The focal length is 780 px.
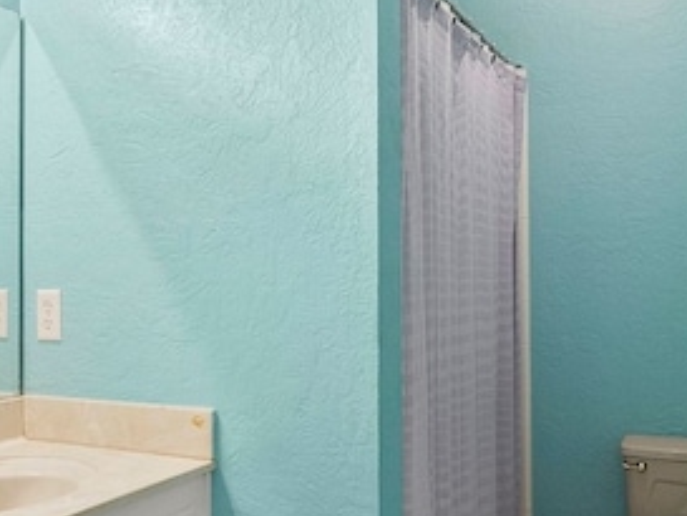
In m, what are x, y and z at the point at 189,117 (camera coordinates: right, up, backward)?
(-0.33, 0.30, -1.63)

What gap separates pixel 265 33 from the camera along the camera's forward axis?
1576mm

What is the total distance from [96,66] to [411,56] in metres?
0.72

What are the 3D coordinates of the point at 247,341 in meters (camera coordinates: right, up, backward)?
(-0.20, -0.17, -1.57)

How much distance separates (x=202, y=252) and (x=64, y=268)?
371 millimetres

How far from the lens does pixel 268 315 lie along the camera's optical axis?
1.56 metres

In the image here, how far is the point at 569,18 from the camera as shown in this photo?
284 centimetres

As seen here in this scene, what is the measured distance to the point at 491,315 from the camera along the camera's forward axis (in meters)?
2.50

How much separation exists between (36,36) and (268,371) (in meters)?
0.97

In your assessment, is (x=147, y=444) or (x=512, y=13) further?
(x=512, y=13)

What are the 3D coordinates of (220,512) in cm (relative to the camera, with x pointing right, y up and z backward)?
(-26, -52, -159)

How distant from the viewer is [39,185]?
5.81ft

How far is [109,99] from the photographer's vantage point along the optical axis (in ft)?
5.62

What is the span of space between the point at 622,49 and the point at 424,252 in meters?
1.41

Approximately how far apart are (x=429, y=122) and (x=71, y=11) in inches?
34.8

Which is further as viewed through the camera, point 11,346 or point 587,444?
point 587,444

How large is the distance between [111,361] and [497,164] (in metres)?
1.47

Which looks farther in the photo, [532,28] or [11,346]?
[532,28]

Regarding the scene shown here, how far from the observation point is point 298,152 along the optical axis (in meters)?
1.55

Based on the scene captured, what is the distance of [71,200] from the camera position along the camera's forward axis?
1.74 metres

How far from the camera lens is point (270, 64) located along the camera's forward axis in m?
1.57
